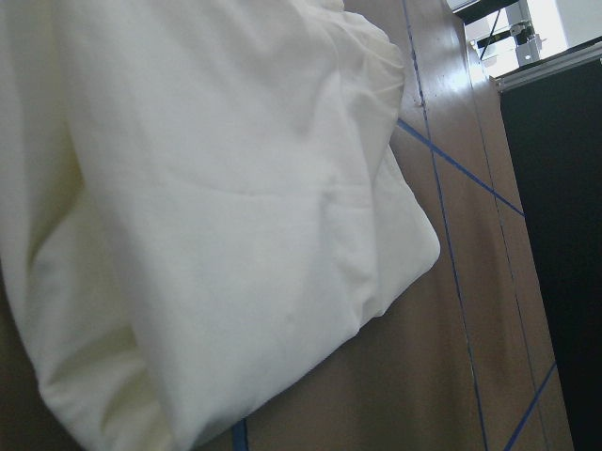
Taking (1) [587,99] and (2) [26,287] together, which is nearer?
(2) [26,287]

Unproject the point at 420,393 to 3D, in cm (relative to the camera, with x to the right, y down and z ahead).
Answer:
(10.0, 13.8, 36.6)

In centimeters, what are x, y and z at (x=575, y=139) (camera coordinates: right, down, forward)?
(73.5, -23.8, 117.1)

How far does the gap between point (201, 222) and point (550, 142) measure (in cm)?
130.3

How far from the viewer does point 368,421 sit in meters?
0.28

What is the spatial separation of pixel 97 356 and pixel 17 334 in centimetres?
2.4

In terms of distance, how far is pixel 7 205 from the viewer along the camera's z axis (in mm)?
129

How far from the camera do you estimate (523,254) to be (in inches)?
41.13

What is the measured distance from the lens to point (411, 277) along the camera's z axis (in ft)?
1.08

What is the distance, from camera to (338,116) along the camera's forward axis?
288mm

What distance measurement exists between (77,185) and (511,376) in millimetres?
687

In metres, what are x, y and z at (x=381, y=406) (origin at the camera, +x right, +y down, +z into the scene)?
(0.056, 0.124, 0.304)

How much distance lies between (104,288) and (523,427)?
70.4 centimetres

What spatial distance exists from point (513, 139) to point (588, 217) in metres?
0.30

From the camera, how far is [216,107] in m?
0.18

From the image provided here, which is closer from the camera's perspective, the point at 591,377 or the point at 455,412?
the point at 455,412

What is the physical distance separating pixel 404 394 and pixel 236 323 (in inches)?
9.30

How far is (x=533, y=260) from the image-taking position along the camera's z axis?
1.20m

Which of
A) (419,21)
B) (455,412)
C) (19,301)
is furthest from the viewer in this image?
(419,21)

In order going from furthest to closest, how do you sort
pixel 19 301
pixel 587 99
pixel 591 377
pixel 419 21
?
pixel 587 99
pixel 591 377
pixel 419 21
pixel 19 301

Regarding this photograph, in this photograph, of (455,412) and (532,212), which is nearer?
(455,412)

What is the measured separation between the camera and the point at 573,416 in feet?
3.57

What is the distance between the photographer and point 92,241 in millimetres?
148
